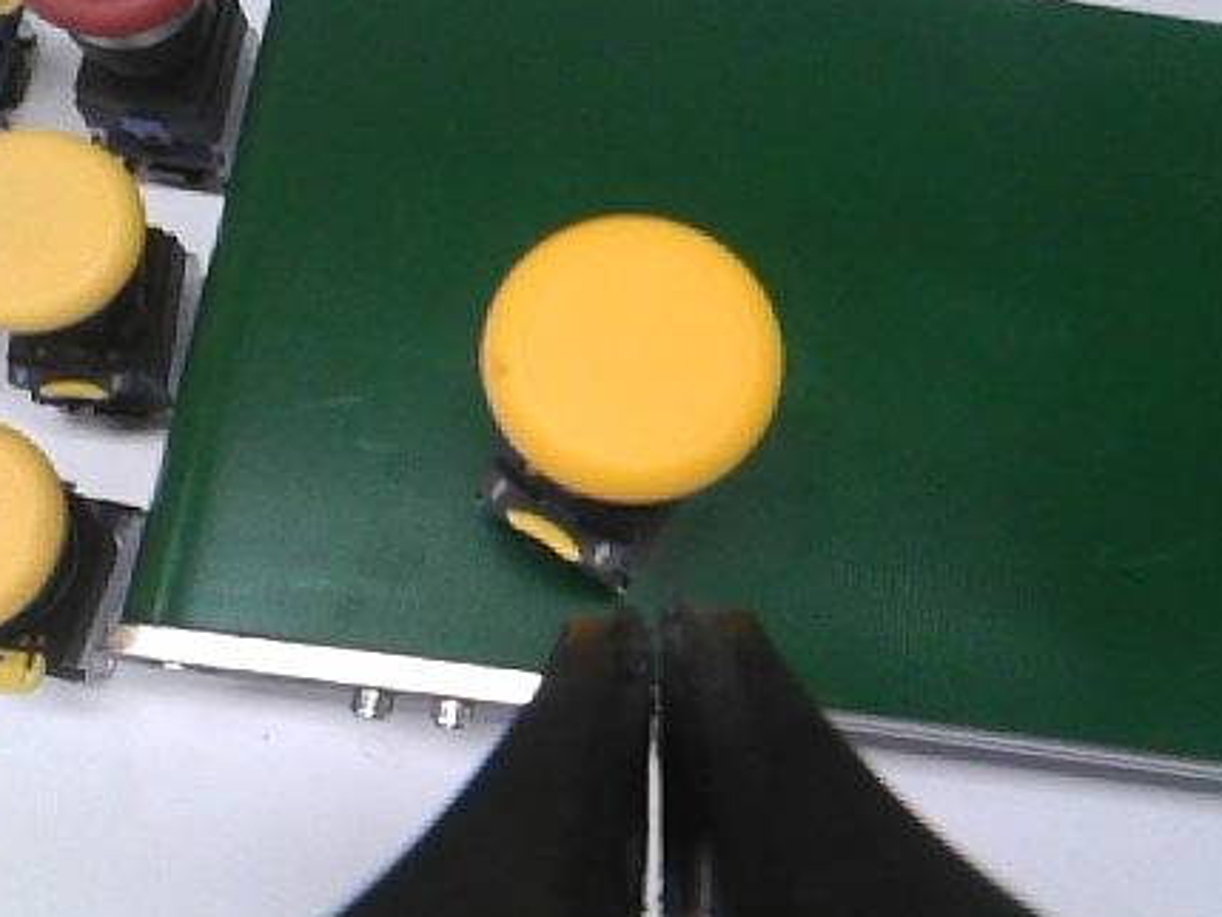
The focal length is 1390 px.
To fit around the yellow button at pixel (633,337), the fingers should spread 1.7 in.
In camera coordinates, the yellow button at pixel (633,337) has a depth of 8.0 in.
